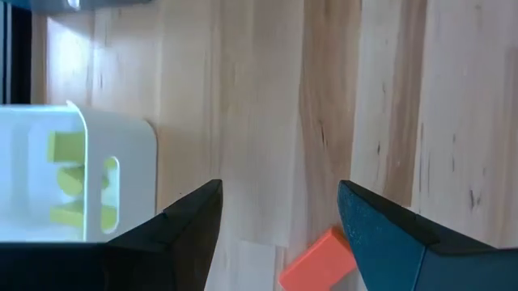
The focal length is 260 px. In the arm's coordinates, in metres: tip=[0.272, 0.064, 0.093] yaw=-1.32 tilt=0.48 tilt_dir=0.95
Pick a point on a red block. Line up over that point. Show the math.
Red block: at (320, 260)
Going straight down, the gripper lands at: (316, 172)
Gap right in the image ≈ 0.004 m
Gap up in the image ≈ -0.066 m
Image right, in the arm's axes = (cos(yaw), sin(yaw)) = (cos(-1.32), sin(-1.32)) = (0.248, -0.969)
Image up, in the arm's axes = (-sin(yaw), cos(yaw)) = (0.969, 0.248)
Move = gap right × image right + gap up × image up = 0.004 × (0.248, -0.969) + (-0.066) × (0.969, 0.248) = (-0.063, -0.020) m
Target = tip + move = (0.272, 0.064) + (-0.063, -0.020) = (0.209, 0.044) m
Length of the move = √((-0.063)² + (-0.020)²) = 0.066 m
Lined up to begin with (within 0.02 m)? 0.066 ≥ 0.02, so no
